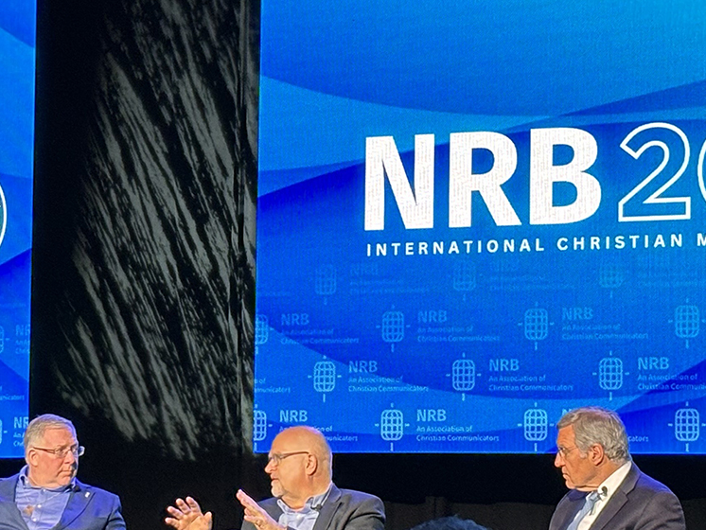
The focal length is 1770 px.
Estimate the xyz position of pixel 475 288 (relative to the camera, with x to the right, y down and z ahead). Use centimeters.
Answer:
(42, 8, 615)

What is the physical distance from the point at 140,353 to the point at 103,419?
0.30 meters

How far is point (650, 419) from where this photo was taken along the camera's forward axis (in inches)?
232

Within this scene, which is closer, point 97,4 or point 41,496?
point 41,496

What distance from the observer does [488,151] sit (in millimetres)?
6190

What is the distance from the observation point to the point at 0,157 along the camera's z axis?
22.6 feet

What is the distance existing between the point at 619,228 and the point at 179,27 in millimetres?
1953

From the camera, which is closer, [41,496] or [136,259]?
[41,496]

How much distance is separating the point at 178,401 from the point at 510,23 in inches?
74.4

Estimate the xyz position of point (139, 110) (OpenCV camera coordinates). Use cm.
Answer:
(-84, -61, 691)

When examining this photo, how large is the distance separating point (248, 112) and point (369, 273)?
89 centimetres

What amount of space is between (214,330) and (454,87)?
132 centimetres

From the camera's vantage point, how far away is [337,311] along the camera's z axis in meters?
6.28

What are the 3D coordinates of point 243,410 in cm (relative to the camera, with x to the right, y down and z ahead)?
(-41, 55, 662)

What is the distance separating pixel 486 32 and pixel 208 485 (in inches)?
77.8

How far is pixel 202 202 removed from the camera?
6773mm

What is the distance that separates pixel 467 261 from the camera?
242 inches

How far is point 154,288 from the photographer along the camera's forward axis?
6.80m

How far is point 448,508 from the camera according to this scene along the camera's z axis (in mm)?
6340

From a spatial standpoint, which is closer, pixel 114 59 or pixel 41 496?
pixel 41 496

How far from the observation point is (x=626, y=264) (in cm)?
600
